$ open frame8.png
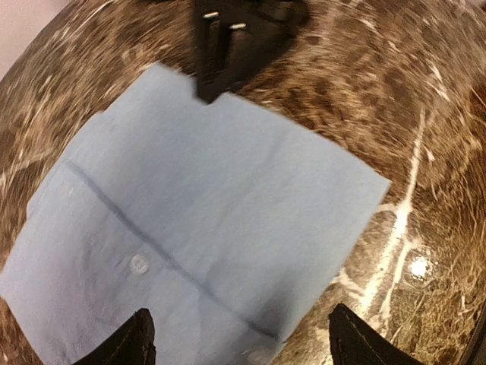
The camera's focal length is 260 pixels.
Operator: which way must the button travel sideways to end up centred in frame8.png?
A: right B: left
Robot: A
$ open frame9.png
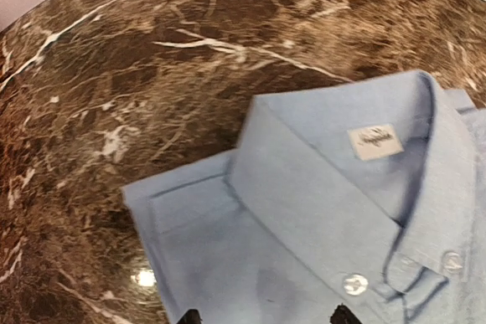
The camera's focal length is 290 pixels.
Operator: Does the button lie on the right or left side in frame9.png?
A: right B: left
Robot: A
